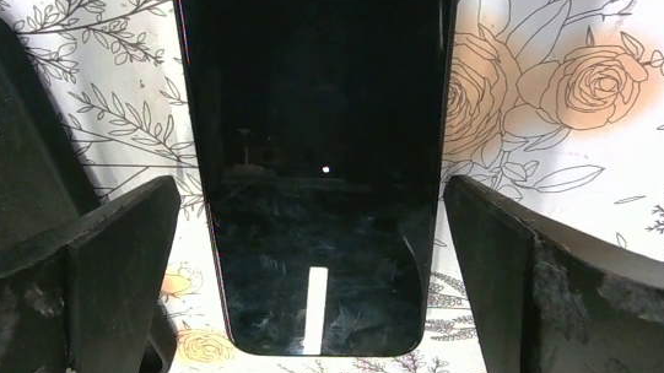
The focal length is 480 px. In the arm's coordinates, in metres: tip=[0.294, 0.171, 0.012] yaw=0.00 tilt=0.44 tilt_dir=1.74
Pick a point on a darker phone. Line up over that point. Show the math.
Darker phone: at (316, 31)
Spot straight below the gripper: (308, 190)
Gap right in the picture ≈ 0.003 m
Gap up in the picture ≈ 0.050 m
Picture right, in the arm's axes = (cos(yaw), sin(yaw)) = (cos(0.00), sin(0.00)) = (1.000, 0.000)
Picture up, in the arm's axes = (-sin(yaw), cos(yaw)) = (0.000, 1.000)
Move = gap right × picture right + gap up × picture up = 0.003 × (1.000, 0.000) + 0.050 × (0.000, 1.000) = (0.003, 0.050) m
Goal = tip + move = (0.294, 0.171) + (0.003, 0.050) = (0.297, 0.221) m
Distance to move = √(0.003² + 0.050²) = 0.050 m
Lined up before moving (within 0.02 m)? 0.050 ≥ 0.02, so no
